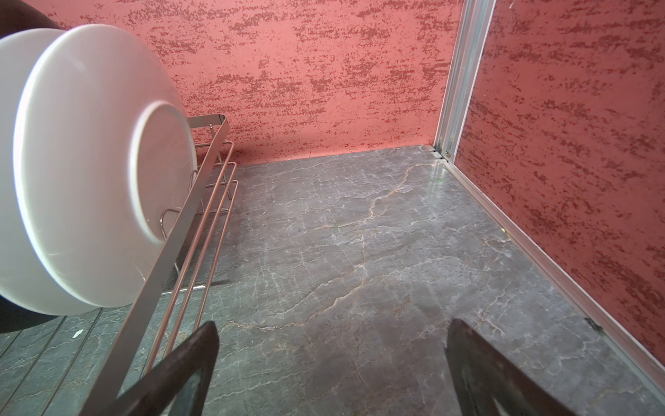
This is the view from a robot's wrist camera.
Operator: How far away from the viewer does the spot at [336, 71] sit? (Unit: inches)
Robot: 15.6 in.
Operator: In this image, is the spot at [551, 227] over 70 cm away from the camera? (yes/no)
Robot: No.
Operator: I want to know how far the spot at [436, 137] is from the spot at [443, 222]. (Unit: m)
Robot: 0.259 m.
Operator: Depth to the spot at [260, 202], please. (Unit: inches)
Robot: 13.7 in.
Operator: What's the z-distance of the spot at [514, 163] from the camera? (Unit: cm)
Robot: 34.0 cm.
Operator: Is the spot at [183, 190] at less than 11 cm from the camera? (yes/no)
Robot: No.
